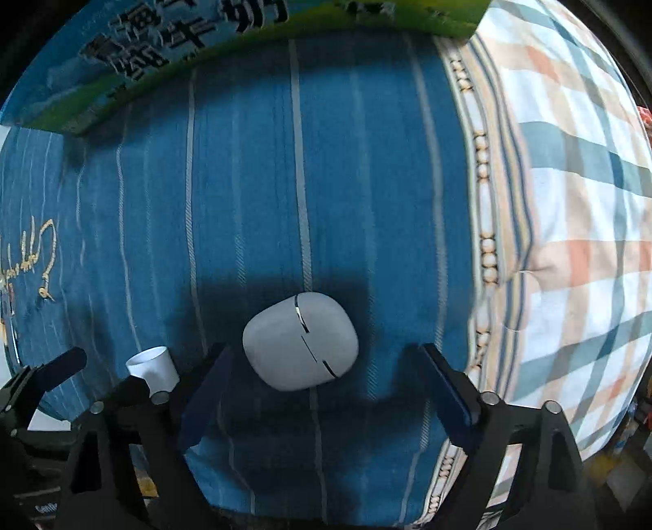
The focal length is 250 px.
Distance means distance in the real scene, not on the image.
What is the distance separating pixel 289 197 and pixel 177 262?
71 mm

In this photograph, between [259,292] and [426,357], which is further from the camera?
[259,292]

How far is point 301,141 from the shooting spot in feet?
0.344

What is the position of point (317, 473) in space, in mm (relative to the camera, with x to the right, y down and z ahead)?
(-5, 135, 134)

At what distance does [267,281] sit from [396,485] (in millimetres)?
172

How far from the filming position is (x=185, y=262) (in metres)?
0.120

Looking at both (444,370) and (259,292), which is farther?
(259,292)

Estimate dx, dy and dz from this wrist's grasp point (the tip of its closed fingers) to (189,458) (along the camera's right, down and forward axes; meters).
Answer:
(-0.116, 0.117, 0.018)

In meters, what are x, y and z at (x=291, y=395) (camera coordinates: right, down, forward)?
(-0.018, 0.065, 0.125)

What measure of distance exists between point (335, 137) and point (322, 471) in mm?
200

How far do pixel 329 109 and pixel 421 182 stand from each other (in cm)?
5.6

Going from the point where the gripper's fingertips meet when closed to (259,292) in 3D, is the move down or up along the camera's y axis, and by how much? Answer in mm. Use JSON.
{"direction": "up", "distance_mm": 29}

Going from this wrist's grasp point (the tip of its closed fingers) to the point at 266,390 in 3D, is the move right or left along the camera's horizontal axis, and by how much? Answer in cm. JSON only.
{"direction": "left", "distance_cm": 3.4}

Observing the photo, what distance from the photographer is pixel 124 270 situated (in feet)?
0.414

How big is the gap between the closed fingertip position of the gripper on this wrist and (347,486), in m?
0.117

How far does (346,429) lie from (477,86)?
0.689ft

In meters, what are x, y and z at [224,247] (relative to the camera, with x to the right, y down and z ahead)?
(-0.050, -0.015, 0.116)

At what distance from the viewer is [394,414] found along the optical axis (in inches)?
4.79

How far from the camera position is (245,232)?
0.114m

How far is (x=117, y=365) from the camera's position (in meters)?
0.141

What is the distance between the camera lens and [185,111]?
10.7 cm

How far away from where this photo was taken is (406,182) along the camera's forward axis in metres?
0.103

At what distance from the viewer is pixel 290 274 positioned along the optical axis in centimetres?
11.5

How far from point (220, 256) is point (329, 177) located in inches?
2.56
